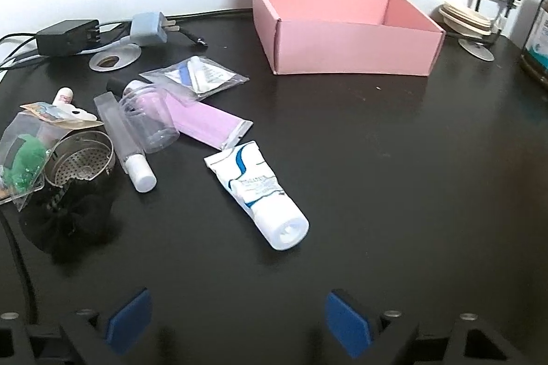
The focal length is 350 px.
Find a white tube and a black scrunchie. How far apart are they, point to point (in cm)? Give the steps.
White tube: pixel (258, 195), depth ~ 20.1 cm
Black scrunchie: pixel (71, 220), depth ~ 19.2 cm
Offset in the image plane ~ 11.2 cm
Depth offset = 20.1 - 19.2 = 0.9 cm
Distance = sqrt(offset in the image plane**2 + depth offset**2) = sqrt(11.2**2 + 0.9**2) = 11.2 cm
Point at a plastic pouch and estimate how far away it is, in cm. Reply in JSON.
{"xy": [195, 76], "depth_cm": 28.3}
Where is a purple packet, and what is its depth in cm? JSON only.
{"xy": [209, 120], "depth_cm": 25.8}
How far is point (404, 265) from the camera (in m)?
0.191
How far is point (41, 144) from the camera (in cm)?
21.7
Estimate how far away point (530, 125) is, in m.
0.280
